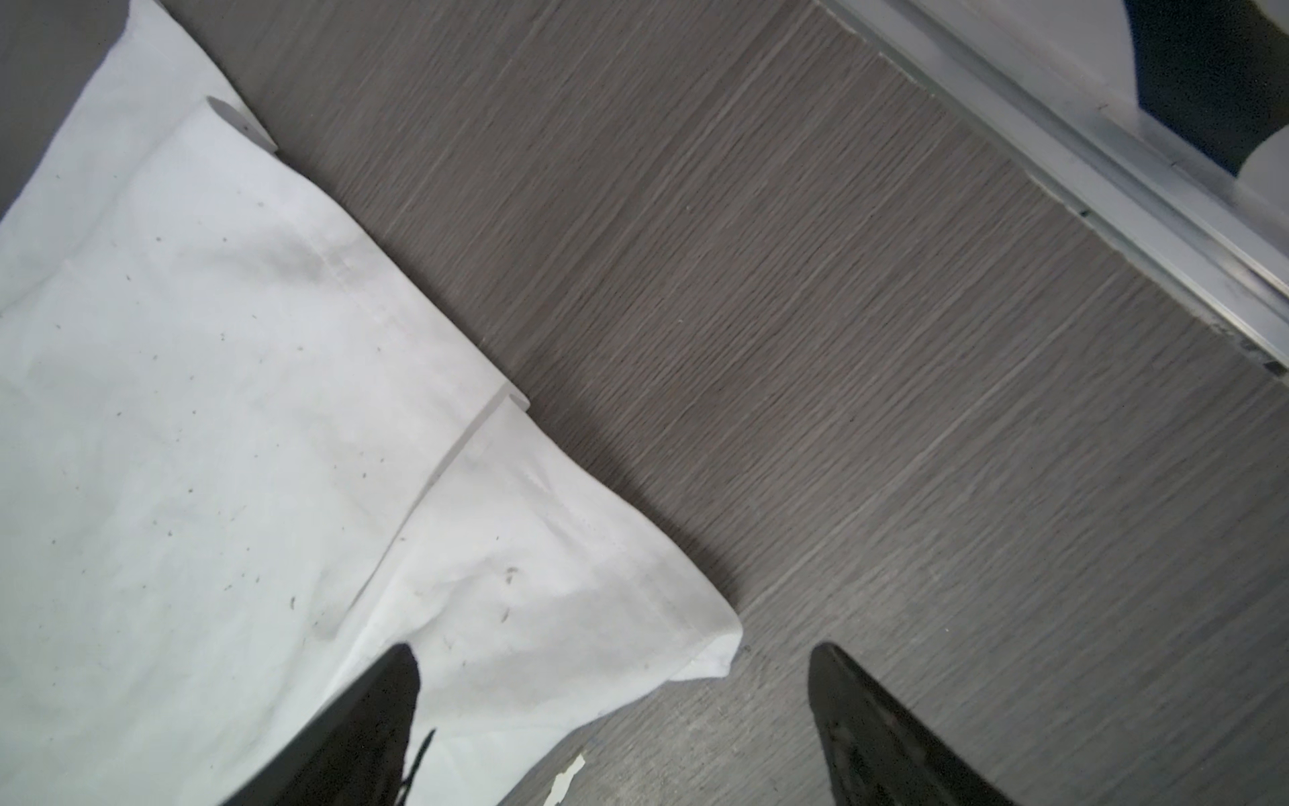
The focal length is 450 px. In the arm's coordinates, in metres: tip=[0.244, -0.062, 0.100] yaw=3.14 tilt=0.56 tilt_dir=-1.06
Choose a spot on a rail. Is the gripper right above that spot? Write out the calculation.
Rail: at (1116, 175)
Going straight down, the gripper lands at: (680, 544)
Error right in the image ≈ 0.145 m
Error up in the image ≈ 0.123 m
Image right, in the arm's axes = (cos(yaw), sin(yaw)) = (cos(3.14), sin(3.14)) = (-1.000, 0.002)
Image up, in the arm's axes = (-sin(yaw), cos(yaw)) = (-0.002, -1.000)
Move = error right × image right + error up × image up = 0.145 × (-1.000, 0.002) + 0.123 × (-0.002, -1.000) = (-0.145, -0.123) m
Goal = tip + move = (0.244, -0.062) + (-0.145, -0.123) = (0.099, -0.185) m
Length of the move = √((-0.145)² + (-0.123)²) = 0.190 m
Lined up (within 0.02 m)? 0.190 ≥ 0.02, so no
